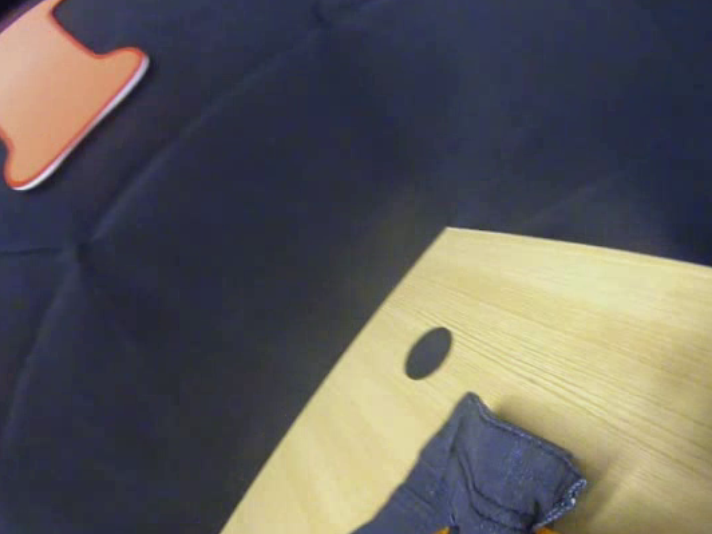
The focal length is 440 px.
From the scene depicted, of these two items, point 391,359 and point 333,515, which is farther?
point 391,359

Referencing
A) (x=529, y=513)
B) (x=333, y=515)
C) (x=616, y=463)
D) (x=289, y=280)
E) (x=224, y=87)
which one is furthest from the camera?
(x=289, y=280)

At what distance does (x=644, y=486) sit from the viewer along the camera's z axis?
13.0cm

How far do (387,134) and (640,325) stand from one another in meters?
0.298

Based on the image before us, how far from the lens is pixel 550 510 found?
12.0 centimetres

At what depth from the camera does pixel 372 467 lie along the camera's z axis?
0.281 m

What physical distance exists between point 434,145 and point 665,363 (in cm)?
32.2

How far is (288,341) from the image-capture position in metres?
0.401

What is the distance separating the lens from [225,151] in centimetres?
34.5

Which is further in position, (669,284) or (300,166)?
(300,166)

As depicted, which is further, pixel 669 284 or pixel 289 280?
pixel 289 280

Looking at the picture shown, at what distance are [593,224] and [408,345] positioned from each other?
0.826 ft

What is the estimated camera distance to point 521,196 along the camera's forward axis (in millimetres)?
442

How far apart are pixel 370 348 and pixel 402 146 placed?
8.84 inches

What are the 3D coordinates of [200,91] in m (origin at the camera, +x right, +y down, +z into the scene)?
(-0.143, -0.172, 0.322)

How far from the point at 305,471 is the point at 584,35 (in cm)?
48.4

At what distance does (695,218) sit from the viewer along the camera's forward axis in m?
0.308

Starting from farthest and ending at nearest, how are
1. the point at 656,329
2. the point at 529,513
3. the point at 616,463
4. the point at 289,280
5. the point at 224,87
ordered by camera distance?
the point at 289,280, the point at 224,87, the point at 656,329, the point at 616,463, the point at 529,513

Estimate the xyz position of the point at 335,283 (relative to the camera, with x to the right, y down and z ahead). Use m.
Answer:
(-0.020, 0.017, 0.410)

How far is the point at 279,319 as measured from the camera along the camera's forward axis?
0.393 meters

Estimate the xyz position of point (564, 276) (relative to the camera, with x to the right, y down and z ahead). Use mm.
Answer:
(147, 4, 280)

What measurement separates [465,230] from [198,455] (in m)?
0.380

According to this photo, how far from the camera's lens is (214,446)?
380mm
